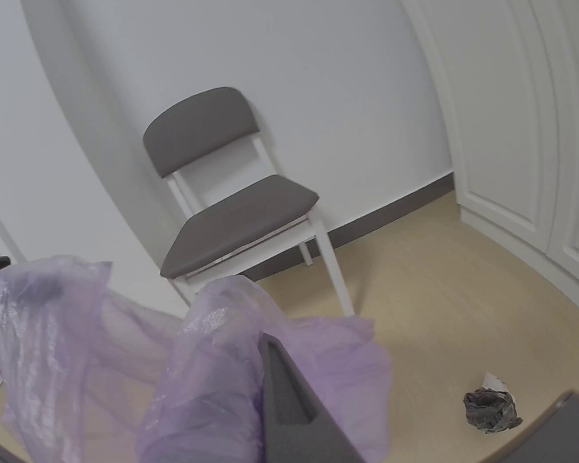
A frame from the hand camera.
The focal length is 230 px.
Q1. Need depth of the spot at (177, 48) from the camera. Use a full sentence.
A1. The distance from the camera to the spot at (177, 48) is 59.4 cm.

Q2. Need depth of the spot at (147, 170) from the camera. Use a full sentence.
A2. The distance from the camera to the spot at (147, 170) is 77.0 cm.

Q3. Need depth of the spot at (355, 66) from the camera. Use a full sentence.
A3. The distance from the camera to the spot at (355, 66) is 72.4 cm.

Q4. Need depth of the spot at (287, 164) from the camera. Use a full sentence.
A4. The distance from the camera to the spot at (287, 164) is 85.0 cm.

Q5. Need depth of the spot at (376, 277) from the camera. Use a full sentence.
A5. The distance from the camera to the spot at (376, 277) is 79.8 cm.

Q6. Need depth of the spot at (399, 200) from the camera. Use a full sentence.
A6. The distance from the camera to the spot at (399, 200) is 99.2 cm.

